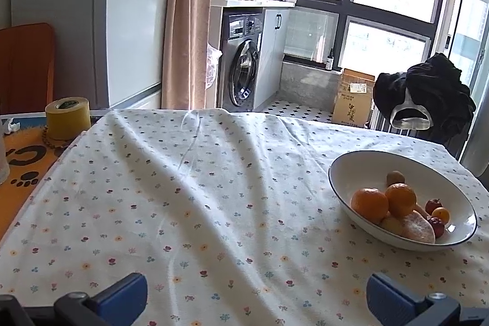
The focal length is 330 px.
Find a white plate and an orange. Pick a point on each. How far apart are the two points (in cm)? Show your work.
White plate: pixel (363, 169), depth ≈ 45.8 cm
Orange: pixel (368, 203), depth ≈ 35.2 cm
Offset in the image plane ≈ 5.4 cm
Depth offset = 45.8 - 35.2 = 10.6 cm
Straight-line distance = √(offset in the image plane² + depth offset²) = √(5.4² + 10.6²) = 11.9 cm
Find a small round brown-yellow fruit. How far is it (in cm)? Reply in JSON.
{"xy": [440, 211], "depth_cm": 38.8}
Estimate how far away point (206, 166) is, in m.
0.46
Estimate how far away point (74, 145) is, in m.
0.44
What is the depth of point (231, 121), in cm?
58.0
